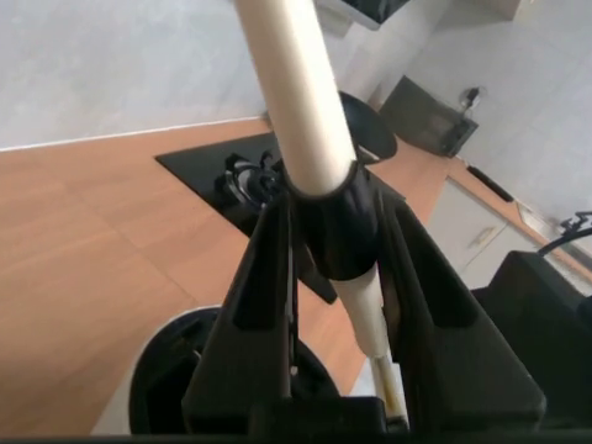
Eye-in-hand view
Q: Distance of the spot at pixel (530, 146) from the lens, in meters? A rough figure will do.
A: It's roughly 1.87 m from the lens.
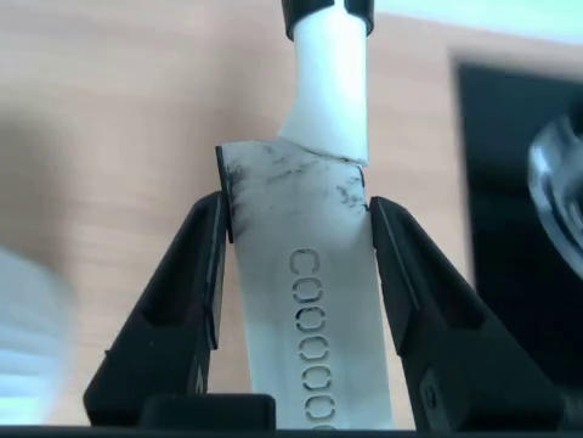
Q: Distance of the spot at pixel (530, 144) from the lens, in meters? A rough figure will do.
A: It's roughly 0.47 m from the lens.
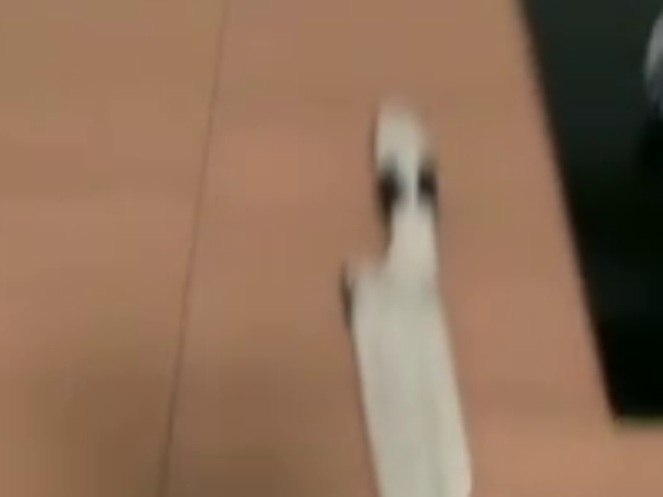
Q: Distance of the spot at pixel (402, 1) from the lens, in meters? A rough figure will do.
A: It's roughly 0.72 m from the lens.
